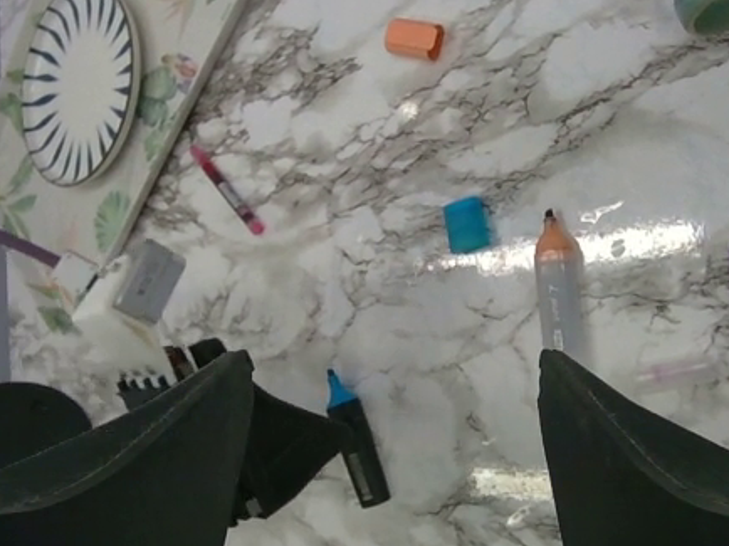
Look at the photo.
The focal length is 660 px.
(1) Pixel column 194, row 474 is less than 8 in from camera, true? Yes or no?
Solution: Yes.
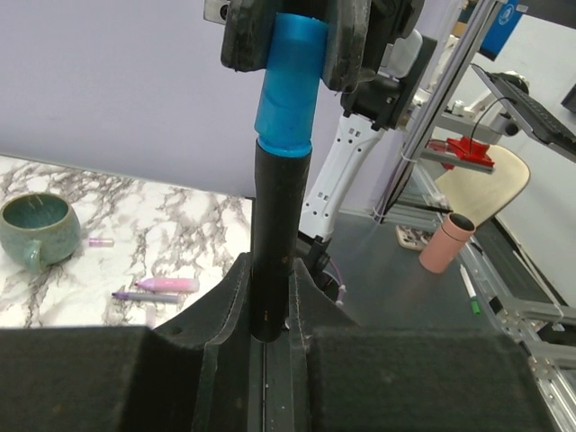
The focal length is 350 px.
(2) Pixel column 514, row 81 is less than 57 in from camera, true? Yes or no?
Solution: Yes.
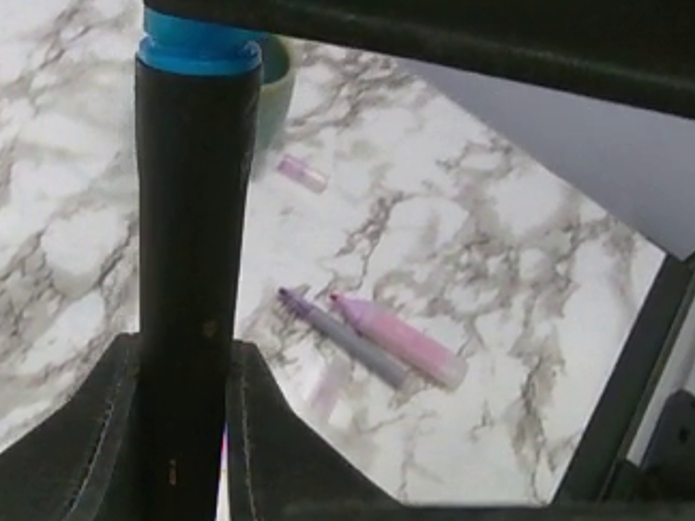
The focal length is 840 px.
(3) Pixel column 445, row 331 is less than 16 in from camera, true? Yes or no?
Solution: No.
